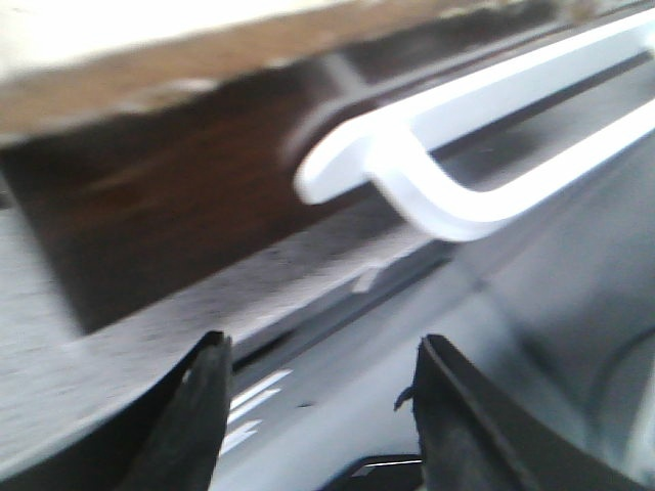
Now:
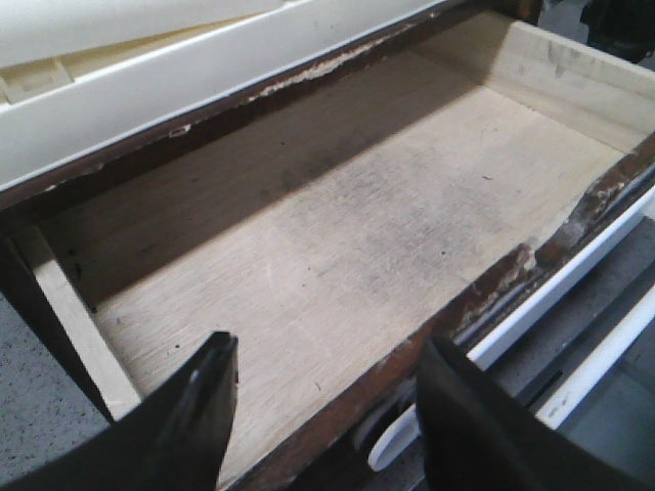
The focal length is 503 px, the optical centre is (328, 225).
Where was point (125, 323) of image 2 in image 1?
out of view
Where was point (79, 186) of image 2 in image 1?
out of view
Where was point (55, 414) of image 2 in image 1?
out of view
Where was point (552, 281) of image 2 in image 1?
[581, 35]
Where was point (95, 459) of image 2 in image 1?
on the gripper
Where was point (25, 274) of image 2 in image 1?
out of view
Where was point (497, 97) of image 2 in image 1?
out of view
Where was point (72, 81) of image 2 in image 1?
out of view
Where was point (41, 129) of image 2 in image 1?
out of view
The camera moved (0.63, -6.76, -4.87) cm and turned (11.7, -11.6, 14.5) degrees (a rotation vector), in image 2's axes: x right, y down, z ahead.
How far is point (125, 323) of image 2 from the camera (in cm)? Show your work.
Same point in image 1: out of view, so can't triangulate
Depth by eye: about 24.3 cm
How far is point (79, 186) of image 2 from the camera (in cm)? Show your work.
Same point in image 1: out of view, so can't triangulate
Depth by eye: about 18.5 cm
